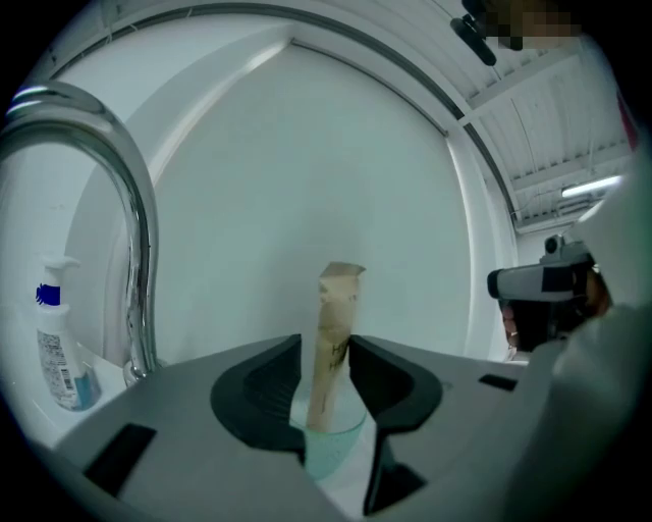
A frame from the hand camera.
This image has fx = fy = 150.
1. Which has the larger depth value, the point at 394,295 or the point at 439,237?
point at 439,237
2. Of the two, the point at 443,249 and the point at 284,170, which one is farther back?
point at 443,249
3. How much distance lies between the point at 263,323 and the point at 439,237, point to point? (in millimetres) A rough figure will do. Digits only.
820
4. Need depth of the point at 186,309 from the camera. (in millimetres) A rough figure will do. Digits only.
254
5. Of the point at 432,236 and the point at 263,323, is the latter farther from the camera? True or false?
False
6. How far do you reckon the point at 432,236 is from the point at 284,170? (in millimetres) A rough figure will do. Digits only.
667
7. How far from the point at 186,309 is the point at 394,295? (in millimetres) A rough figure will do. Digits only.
571
